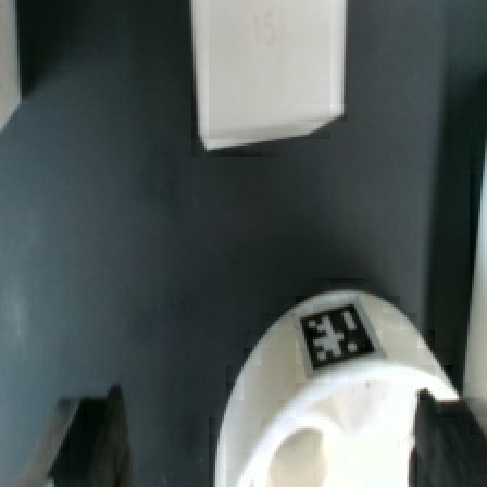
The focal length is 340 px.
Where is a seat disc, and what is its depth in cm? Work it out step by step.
Pixel: (327, 381)
Edge pixels: (233, 388), (453, 388)
Size in the image = 453 - 233 = 220 px
Actual size ≈ 7.4 cm
Distance = focal length · actual size / size in the image = 340 · 7.4 / 220 = 11.4 cm
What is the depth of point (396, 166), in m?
0.13
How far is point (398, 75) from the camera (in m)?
0.12
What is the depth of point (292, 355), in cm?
11.7
